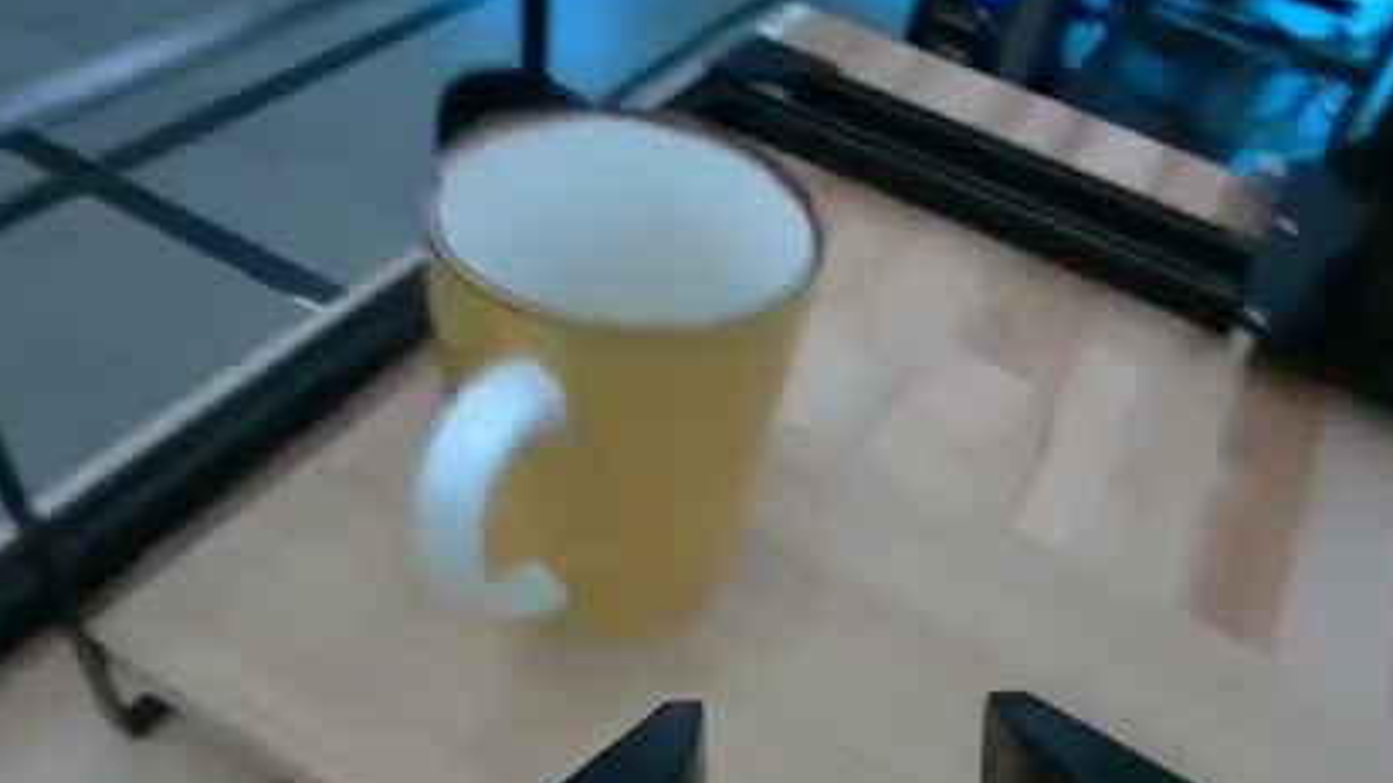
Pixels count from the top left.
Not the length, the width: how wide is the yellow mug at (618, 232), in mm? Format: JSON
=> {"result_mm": 78}
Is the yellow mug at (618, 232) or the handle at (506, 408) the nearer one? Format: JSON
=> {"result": "handle"}
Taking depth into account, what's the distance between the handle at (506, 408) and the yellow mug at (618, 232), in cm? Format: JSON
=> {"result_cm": 6.8}
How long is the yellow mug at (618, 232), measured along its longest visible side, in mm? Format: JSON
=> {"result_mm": 132}
